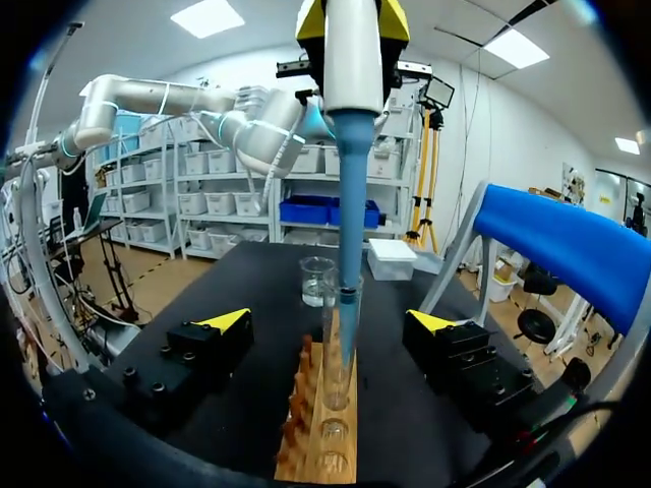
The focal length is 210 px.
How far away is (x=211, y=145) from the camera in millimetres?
2126

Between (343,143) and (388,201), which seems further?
(388,201)

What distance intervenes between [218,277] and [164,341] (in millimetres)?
241

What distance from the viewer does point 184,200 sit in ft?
6.10

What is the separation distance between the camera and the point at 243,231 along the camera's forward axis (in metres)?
2.14

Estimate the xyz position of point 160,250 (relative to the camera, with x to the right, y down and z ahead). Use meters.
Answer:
(-2.299, 0.172, 2.233)

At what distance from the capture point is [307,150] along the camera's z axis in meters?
1.62

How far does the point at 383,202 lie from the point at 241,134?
2.09 meters

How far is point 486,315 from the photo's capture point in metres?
0.35

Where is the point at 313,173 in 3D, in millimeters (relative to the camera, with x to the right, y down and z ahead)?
(-135, -537, 1725)

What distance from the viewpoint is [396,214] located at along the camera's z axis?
228.0cm

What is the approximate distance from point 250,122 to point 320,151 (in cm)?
143.7

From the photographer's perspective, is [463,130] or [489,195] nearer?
[489,195]

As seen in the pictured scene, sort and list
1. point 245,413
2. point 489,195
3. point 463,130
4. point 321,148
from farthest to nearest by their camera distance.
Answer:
point 463,130, point 321,148, point 489,195, point 245,413

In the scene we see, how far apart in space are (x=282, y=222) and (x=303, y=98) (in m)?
1.68

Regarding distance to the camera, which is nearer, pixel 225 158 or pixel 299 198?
pixel 225 158

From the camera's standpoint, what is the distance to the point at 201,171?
5.958 feet

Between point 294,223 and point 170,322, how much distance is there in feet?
5.14

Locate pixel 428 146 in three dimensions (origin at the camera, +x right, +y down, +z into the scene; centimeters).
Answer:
(106.4, -98.2, 199.3)

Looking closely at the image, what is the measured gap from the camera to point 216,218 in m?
1.91

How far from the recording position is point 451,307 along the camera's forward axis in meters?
0.40

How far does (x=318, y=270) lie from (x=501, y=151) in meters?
3.00

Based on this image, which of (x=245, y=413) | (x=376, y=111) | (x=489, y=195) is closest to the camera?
(x=376, y=111)
